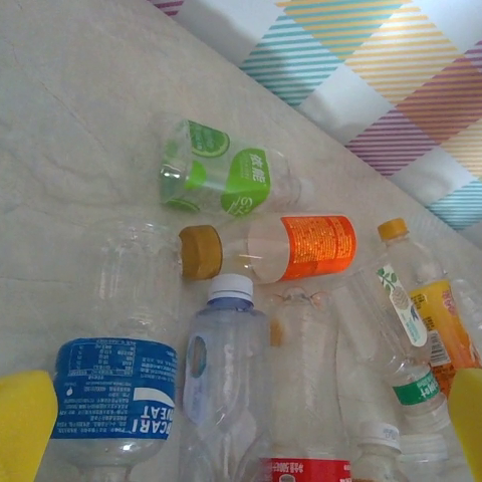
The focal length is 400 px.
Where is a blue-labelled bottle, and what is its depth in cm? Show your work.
Location: (114, 384)
Opposite edges: (62, 348), (176, 353)
Size in the image = sqrt((176 - 62)**2 + (353 - 348)**2) = 114 px
Physical size ~ 5.8 cm
Distance = focal length * physical size / size in the image = 400 * 5.8 / 114 = 20.4 cm
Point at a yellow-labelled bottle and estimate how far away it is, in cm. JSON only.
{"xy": [420, 271], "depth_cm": 41.7}
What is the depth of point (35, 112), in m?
0.29
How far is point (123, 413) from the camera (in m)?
0.18
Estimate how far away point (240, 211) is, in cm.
33.0
